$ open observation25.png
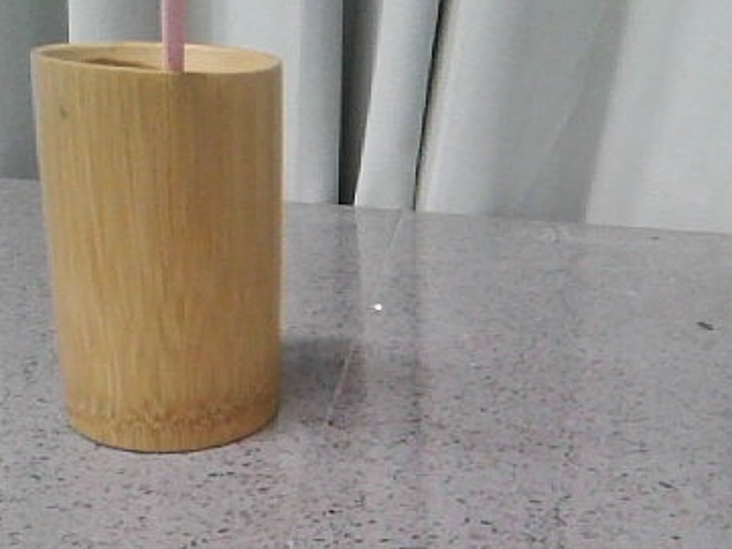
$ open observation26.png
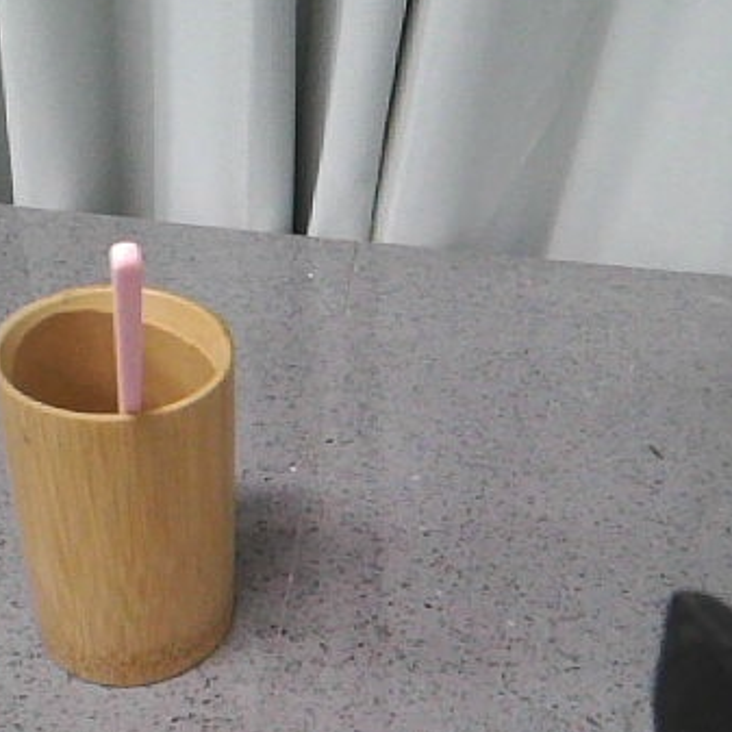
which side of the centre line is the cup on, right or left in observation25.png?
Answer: left
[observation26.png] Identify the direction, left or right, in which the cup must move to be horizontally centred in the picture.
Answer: right
